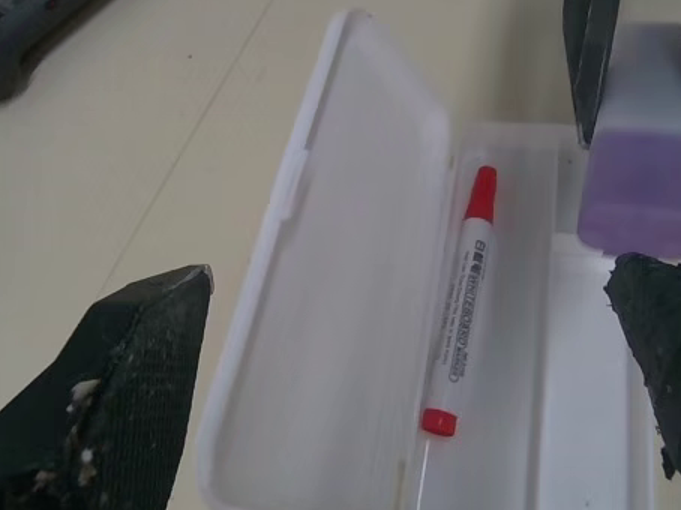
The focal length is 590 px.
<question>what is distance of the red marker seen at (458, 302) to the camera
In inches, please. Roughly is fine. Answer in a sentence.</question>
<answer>The red marker seen at (458, 302) sits 10 inches from the camera.</answer>
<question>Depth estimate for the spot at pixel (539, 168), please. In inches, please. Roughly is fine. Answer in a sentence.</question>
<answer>The scene depth at the spot at pixel (539, 168) is 11 inches.</answer>
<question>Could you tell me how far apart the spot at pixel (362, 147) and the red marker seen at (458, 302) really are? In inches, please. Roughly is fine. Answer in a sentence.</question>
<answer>Going straight from the spot at pixel (362, 147) to the red marker seen at (458, 302) covers 3 inches.</answer>
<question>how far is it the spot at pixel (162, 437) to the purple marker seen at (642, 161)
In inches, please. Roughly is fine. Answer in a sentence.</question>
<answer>The segment joining the spot at pixel (162, 437) and the purple marker seen at (642, 161) has a length of 5 inches.</answer>
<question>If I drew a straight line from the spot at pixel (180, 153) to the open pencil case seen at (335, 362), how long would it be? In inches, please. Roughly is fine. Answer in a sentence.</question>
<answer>Going straight from the spot at pixel (180, 153) to the open pencil case seen at (335, 362) covers 8 inches.</answer>
